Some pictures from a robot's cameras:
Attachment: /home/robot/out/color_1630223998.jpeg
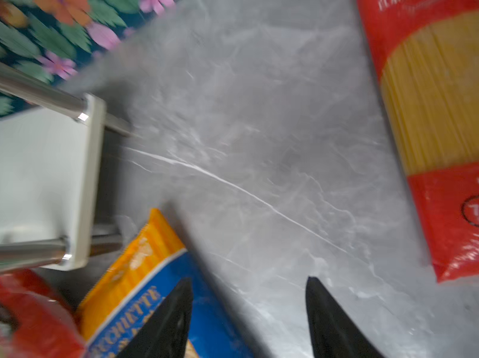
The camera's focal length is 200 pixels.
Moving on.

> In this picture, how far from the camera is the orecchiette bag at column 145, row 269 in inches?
8.5 inches
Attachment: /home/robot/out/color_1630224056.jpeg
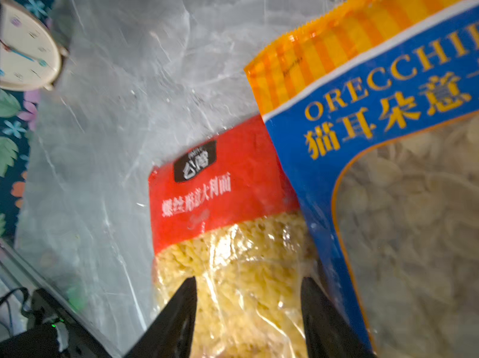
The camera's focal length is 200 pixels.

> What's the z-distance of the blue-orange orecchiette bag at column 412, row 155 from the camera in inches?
3.5 inches
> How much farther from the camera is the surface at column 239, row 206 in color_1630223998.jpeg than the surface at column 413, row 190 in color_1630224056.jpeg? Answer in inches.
5.5 inches
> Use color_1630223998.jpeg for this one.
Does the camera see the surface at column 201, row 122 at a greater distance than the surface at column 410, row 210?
Yes
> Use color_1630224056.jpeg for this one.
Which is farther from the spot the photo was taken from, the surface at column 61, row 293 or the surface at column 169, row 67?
The surface at column 61, row 293
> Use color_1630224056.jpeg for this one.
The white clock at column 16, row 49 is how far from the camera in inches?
13.0 inches
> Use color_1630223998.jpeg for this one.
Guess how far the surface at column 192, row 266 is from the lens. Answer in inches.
8.8 inches
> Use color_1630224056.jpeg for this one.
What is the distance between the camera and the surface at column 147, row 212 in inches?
9.8 inches
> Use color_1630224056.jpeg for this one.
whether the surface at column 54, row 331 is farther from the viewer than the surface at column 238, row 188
Yes
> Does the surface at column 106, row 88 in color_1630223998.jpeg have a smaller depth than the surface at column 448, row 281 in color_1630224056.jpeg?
No
